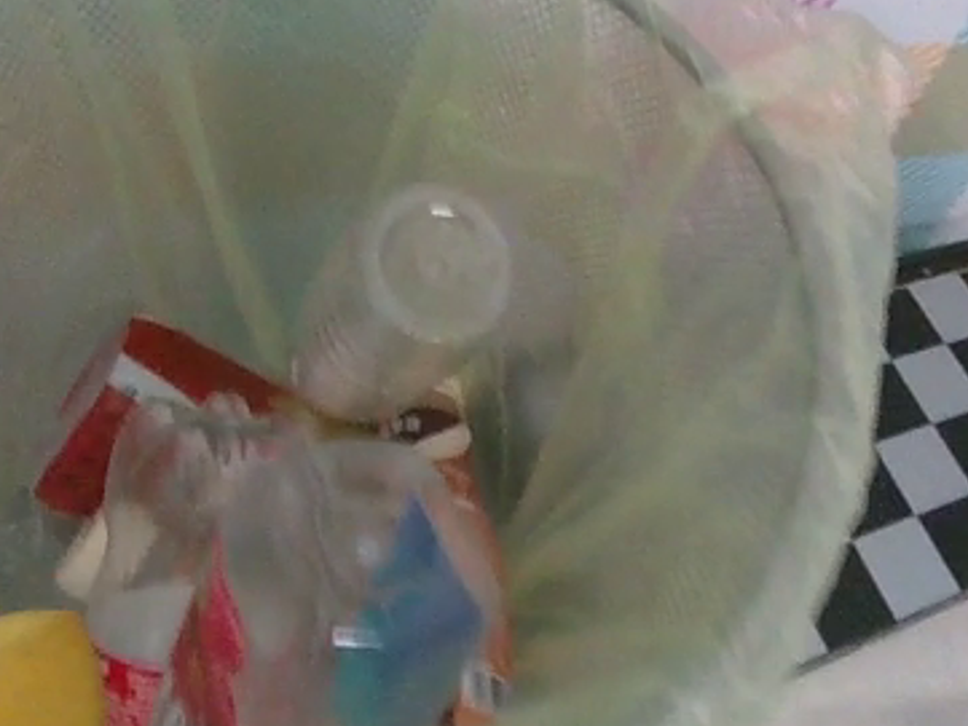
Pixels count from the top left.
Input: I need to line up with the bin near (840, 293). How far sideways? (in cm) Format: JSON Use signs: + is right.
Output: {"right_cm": 5.2}
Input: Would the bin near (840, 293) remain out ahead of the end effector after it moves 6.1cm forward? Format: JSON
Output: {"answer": true}
